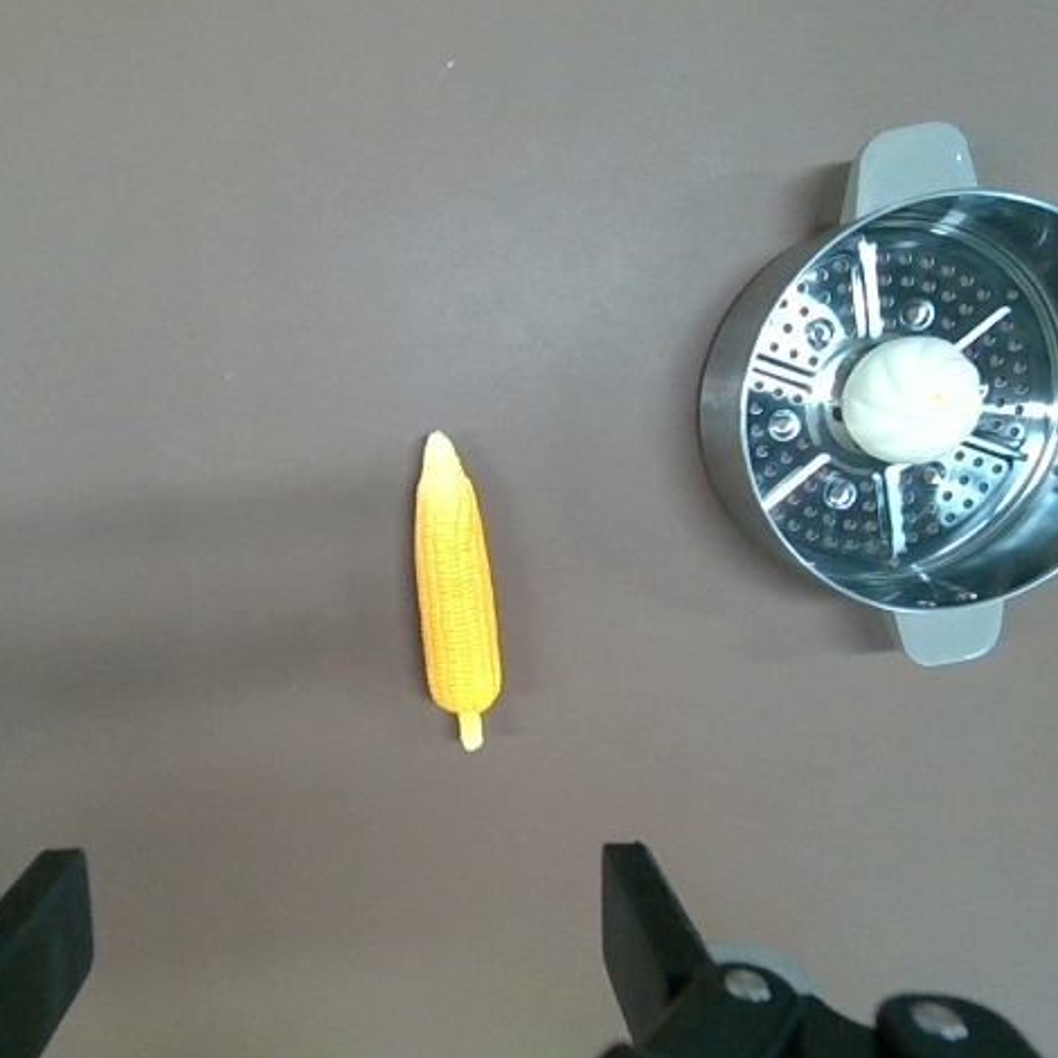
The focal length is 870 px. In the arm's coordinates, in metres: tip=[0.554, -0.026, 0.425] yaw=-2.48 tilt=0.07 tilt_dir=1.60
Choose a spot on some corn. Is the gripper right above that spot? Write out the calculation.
Corn: at (453, 566)
Where the gripper would land: (409, 521)
Gap right in the picture ≈ 0.028 m
Gap up in the picture ≈ -0.023 m
Picture right, in the arm's axes = (cos(yaw), sin(yaw)) = (cos(-2.48), sin(-2.48)) = (-0.789, -0.614)
Picture up, in the arm's axes = (-sin(yaw), cos(yaw)) = (0.614, -0.789)
Move = gap right * picture right + gap up * picture up = 0.028 * (-0.789, -0.614) + (-0.023) * (0.614, -0.789) = (-0.036, 0.001) m
New position = tip + move = (0.554, -0.026) + (-0.036, 0.001) = (0.518, -0.025) m
Distance to move = sqrt((-0.036)^2 + 0.001^2) = 0.036 m
Lined up (within 0.02 m)? 0.036 >= 0.02, so no
